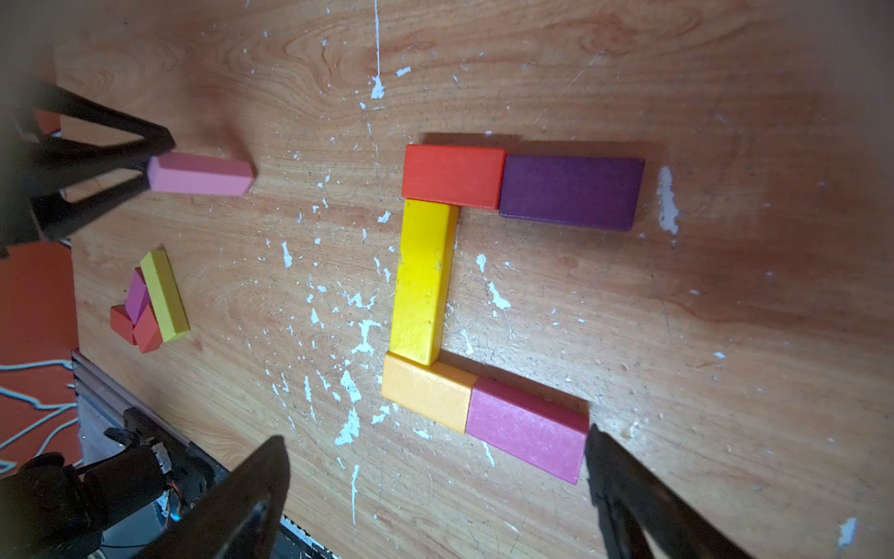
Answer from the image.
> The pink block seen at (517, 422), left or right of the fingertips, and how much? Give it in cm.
4.1 centimetres right or so.
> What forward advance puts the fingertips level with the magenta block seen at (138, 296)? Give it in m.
Estimated 0.243 metres.
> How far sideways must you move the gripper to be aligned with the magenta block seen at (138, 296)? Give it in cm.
About 34.5 centimetres left, I think.
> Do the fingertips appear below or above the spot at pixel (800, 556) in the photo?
The fingertips appear above the spot at pixel (800, 556) in the photo.
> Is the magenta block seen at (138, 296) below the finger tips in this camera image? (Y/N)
N.
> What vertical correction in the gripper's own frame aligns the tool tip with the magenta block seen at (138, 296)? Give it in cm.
In the gripper's frame, the vertical correction needed to align with the magenta block seen at (138, 296) is 9.4 centimetres down.
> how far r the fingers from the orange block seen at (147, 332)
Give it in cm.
The orange block seen at (147, 332) is 42.1 centimetres away.
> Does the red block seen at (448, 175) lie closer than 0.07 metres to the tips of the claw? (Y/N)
N
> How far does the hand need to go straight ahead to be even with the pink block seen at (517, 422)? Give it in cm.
Approx. 5.4 centimetres.
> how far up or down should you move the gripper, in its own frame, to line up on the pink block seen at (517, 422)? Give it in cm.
The TCP, moving up or down in gripper coordinates to center on the pink block seen at (517, 422), needs to go 5.3 centimetres down.
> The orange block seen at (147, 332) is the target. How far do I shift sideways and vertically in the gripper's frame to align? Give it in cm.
The sideways and vertical offset from the gripper's axis to the orange block seen at (147, 332) is 33.2 centimetres left and 12.8 centimetres down.
